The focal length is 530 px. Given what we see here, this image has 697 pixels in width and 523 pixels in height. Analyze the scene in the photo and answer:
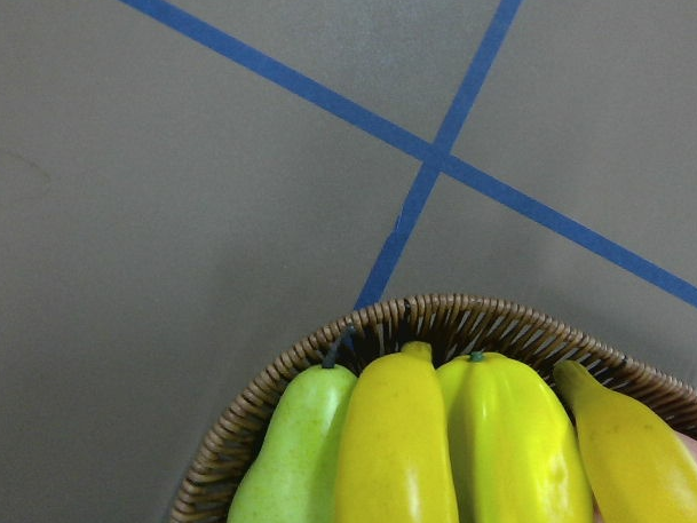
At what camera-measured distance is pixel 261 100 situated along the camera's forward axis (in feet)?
0.820

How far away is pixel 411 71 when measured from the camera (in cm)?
26.2

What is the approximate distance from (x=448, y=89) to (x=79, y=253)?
0.191 meters

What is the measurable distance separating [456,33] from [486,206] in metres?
0.089

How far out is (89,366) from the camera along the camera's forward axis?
0.237 metres

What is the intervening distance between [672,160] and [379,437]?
0.235 metres

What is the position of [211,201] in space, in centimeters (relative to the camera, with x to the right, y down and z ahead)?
(-6.4, -2.8, 24.6)

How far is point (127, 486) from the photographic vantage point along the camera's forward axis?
0.784ft

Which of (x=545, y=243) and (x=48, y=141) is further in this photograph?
(x=545, y=243)

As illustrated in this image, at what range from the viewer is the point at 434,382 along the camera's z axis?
7.23 inches

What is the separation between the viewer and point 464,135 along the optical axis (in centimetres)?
26.6

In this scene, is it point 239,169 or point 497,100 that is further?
point 497,100

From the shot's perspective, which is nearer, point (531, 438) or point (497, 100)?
point (531, 438)

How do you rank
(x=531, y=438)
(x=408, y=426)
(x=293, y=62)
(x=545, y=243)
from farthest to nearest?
1. (x=545, y=243)
2. (x=293, y=62)
3. (x=531, y=438)
4. (x=408, y=426)

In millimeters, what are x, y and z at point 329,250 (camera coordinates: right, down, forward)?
(-9, -6, 255)

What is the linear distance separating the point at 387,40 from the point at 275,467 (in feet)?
0.661

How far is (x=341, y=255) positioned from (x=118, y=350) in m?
0.110

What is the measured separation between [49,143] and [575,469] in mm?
252

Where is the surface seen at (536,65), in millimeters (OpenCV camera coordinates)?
(98, -102, 273)

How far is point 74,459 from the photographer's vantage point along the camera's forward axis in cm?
23.5

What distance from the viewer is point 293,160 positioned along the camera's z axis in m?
0.252

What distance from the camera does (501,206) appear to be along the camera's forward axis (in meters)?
0.269

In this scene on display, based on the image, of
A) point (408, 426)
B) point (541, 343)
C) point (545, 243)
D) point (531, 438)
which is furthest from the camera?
point (545, 243)
